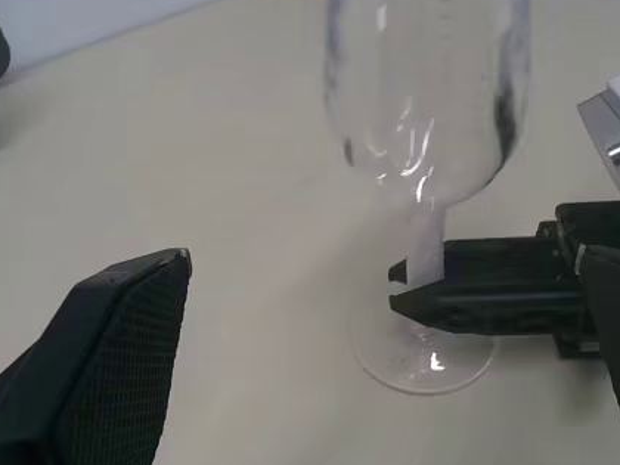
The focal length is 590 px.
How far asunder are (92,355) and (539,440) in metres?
0.210

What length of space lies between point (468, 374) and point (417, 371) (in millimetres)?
23

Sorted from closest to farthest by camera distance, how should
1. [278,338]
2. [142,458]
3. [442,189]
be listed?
1. [142,458]
2. [442,189]
3. [278,338]

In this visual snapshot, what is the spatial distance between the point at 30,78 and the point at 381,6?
0.505 metres

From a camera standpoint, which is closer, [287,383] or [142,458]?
[142,458]

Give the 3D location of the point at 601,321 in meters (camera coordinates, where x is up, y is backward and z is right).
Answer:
(-0.015, -0.095, 0.049)

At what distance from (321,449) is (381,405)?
0.032 metres

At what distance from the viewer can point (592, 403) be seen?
0.237 meters

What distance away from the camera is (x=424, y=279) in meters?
0.236

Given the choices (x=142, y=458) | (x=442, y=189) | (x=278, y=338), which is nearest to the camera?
(x=142, y=458)

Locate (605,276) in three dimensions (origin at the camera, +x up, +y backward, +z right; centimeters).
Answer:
(-0.7, -9.3, 4.9)

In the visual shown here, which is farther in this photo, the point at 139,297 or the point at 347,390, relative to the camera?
the point at 347,390

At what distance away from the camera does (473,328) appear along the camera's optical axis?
23.4 cm

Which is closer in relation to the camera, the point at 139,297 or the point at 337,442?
the point at 139,297

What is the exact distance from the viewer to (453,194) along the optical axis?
0.644ft

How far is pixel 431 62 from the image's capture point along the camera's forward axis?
0.567 feet

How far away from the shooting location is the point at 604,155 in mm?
197

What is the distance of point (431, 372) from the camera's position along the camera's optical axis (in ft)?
0.852

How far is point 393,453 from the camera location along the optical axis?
232 millimetres

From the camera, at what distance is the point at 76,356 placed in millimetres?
66

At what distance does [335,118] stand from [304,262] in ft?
0.456

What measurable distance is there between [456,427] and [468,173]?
0.110 m

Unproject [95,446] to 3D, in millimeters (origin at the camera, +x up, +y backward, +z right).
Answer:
(-24, -67, -24)
